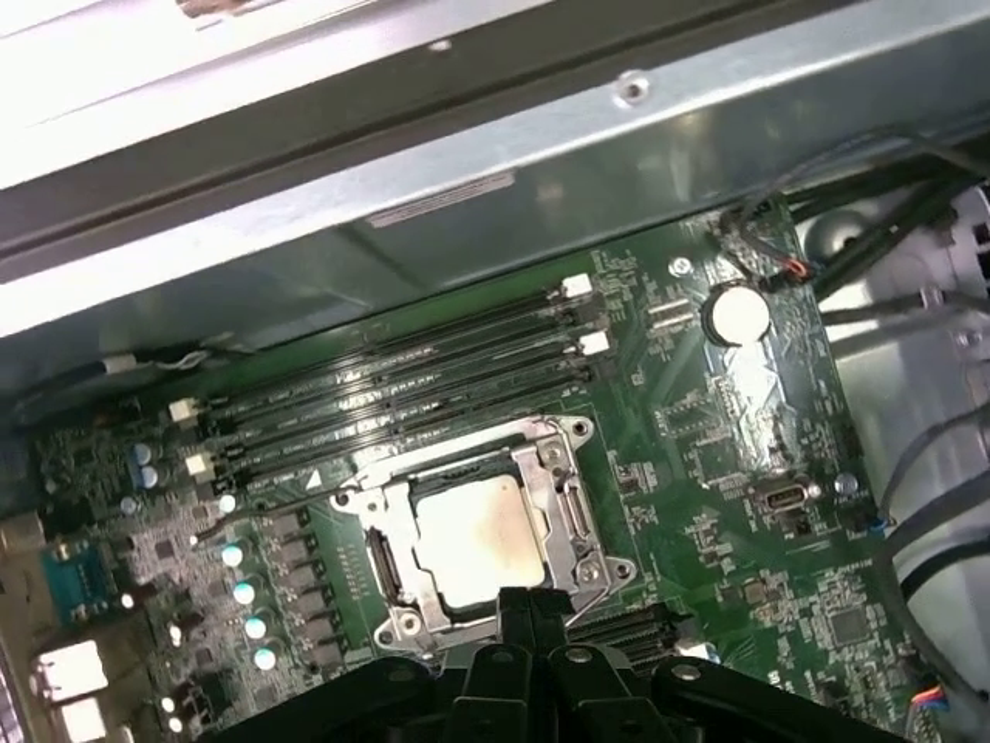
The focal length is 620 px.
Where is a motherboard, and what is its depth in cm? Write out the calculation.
Location: (610, 424)
Edge pixels: (104, 668), (860, 454)
Size in the image = √((860 - 104)² + (668 - 454)²) = 786 px
Physical size ≈ 28.5 cm
Distance = focal length · physical size / size in the image = 620 · 28.5 / 786 = 22.5 cm
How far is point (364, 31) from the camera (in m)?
0.252
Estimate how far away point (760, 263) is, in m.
0.226
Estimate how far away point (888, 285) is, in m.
0.239
